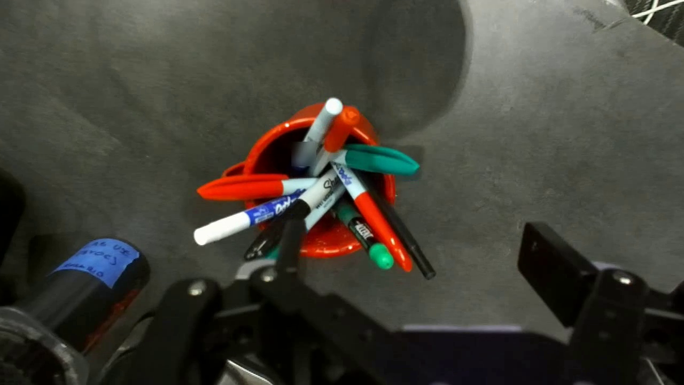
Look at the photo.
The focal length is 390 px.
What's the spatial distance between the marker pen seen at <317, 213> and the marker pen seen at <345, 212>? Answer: 0.7in
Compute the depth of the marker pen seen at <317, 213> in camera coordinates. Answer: 9.8in
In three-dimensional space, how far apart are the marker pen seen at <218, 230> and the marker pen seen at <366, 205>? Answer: 3.3in
